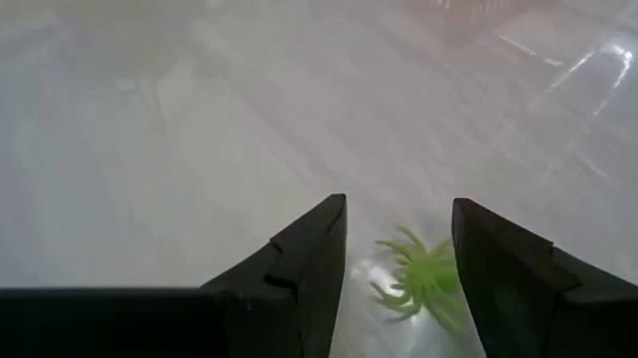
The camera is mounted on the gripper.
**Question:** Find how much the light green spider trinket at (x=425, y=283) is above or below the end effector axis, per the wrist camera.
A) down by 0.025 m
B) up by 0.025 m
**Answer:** A

